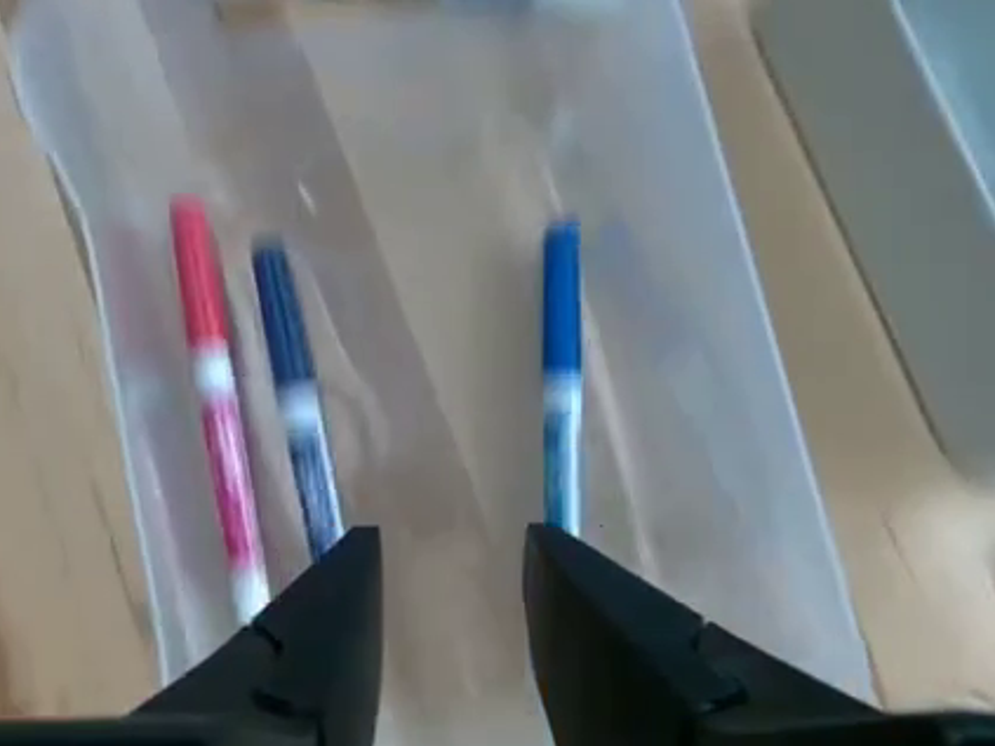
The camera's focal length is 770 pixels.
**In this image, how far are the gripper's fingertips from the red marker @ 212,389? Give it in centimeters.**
12.4 cm

